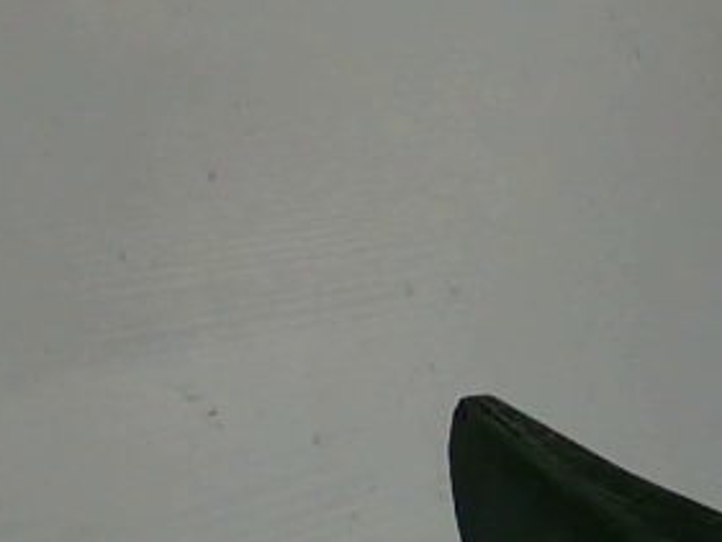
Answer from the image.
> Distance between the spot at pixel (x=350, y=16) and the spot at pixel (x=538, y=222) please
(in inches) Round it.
Approximately 4 inches.
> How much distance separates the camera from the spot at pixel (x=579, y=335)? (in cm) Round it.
Approximately 37 centimeters.
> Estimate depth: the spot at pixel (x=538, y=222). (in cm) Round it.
Approximately 37 centimeters.
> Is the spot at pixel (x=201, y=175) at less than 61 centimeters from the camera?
Yes.
